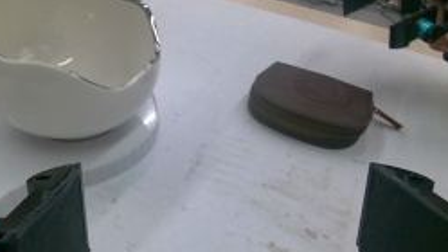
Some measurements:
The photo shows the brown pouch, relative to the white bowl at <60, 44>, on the right.
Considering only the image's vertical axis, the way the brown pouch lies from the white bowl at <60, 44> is down.
